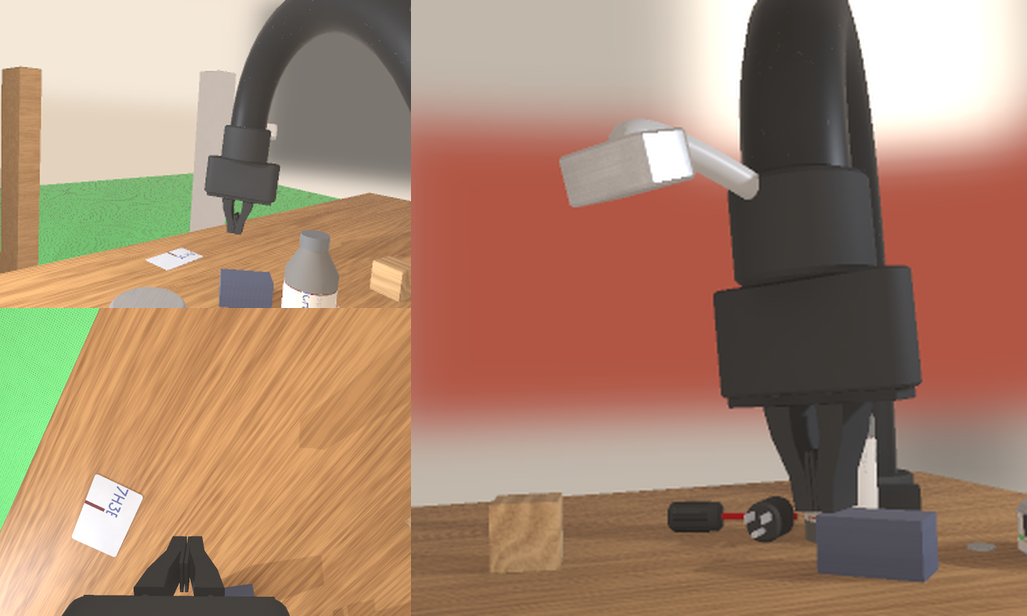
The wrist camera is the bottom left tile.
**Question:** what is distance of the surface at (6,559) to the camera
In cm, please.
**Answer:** ~25.8 cm.

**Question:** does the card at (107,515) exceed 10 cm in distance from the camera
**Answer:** Yes.

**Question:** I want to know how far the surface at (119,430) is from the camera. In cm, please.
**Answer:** ~21.1 cm.

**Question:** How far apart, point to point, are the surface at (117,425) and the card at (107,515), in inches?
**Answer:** ~3.9 in.

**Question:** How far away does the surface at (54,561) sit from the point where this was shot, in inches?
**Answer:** ~10.1 in.

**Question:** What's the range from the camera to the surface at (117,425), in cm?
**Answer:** ~21.0 cm.

